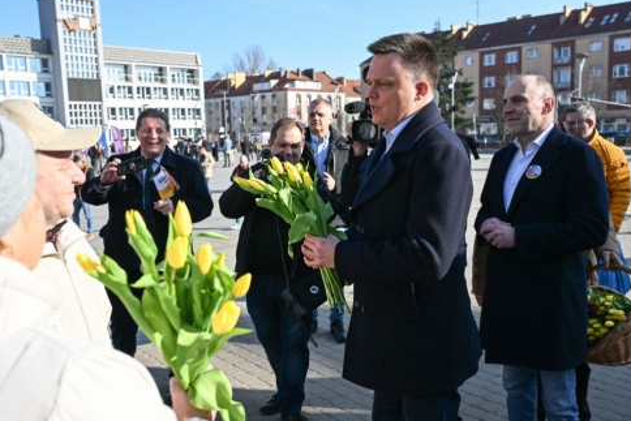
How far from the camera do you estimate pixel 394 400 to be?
263 centimetres

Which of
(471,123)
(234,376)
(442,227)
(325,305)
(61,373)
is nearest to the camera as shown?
(61,373)

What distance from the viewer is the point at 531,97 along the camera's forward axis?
119 inches

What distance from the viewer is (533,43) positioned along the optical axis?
68150mm

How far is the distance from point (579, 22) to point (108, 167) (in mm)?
73643

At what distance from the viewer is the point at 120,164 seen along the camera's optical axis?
13.0ft

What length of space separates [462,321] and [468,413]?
1.94 meters

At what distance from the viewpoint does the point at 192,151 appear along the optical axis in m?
31.2

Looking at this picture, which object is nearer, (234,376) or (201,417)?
(201,417)

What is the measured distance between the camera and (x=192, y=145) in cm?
3278

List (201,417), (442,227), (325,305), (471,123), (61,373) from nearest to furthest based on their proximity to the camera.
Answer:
(61,373) < (201,417) < (442,227) < (325,305) < (471,123)

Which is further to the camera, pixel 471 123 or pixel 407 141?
pixel 471 123

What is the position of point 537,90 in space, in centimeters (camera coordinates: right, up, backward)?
(121, 65, -306)

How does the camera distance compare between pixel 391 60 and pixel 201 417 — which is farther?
pixel 391 60

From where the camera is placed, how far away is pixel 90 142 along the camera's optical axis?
232cm

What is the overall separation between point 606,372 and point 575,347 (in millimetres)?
2376

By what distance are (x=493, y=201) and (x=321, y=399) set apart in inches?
83.4

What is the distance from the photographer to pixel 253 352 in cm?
539

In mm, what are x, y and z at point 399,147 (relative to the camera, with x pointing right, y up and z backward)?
(360, 268, -2402)

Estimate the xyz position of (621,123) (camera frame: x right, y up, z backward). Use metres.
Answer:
(33.88, 9.69, -62.30)

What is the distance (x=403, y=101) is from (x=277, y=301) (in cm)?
194

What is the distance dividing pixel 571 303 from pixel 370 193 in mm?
1240

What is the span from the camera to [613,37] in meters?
63.3
